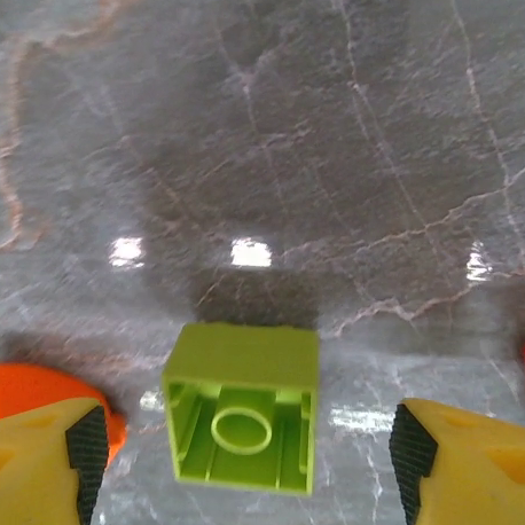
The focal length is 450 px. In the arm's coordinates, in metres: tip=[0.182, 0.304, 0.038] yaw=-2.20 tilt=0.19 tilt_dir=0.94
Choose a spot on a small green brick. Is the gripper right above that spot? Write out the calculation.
Small green brick: pixel (242, 418)
Spot straight below the gripper: (248, 417)
Gap right in the picture ≈ -0.002 m
Gap up in the picture ≈ -0.004 m
Picture right, in the arm's axes = (cos(yaw), sin(yaw)) = (cos(-2.20), sin(-2.20)) = (-0.589, -0.808)
Picture up, in the arm's axes = (-sin(yaw), cos(yaw)) = (0.808, -0.589)
Move = gap right × picture right + gap up × picture up = -0.002 × (-0.589, -0.808) + (-0.004) × (0.808, -0.589) = (-0.002, 0.004) m
New position = tip + move = (0.182, 0.304) + (-0.002, 0.004) = (0.180, 0.308) m
Distance to move = √((-0.002)² + 0.004²) = 0.004 m
Lined up (within 0.02 m)? 0.004 < 0.02, so yes
